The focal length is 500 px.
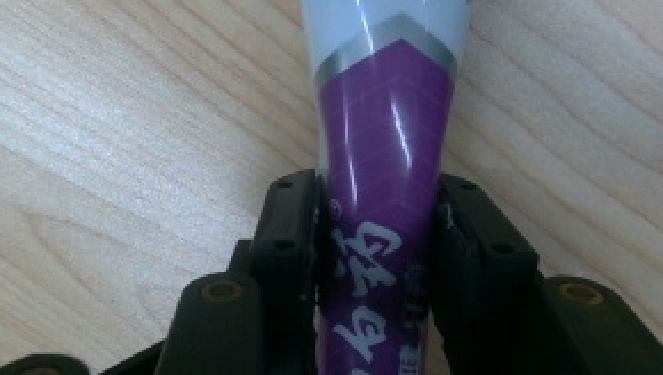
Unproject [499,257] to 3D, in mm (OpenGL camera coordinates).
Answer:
(25, -10, -73)

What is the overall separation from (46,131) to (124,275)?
37 millimetres

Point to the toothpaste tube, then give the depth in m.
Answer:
(385, 158), 0.081 m

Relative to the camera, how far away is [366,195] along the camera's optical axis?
82mm

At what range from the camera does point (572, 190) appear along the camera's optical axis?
116 millimetres

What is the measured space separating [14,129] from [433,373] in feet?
0.375

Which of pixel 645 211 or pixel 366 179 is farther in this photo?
pixel 645 211

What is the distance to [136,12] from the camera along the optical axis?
10.6 cm

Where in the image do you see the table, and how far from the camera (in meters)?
(10, 90), 0.108 meters

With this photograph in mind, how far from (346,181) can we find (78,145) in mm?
66

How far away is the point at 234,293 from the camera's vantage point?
0.070 meters

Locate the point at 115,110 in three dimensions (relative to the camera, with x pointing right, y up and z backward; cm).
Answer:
(-4.8, 1.7, -10.9)

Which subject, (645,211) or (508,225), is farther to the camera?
(645,211)

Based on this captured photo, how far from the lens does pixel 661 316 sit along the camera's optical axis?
122mm

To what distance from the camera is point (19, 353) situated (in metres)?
0.118

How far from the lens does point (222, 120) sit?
0.111 meters

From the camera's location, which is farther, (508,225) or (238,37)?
(238,37)

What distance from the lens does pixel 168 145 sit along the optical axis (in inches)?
4.37
